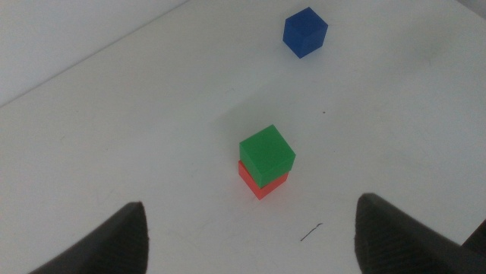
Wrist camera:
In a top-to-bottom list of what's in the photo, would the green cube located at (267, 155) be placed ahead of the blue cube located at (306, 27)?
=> No
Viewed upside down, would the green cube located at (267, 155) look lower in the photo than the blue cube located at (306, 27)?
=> No
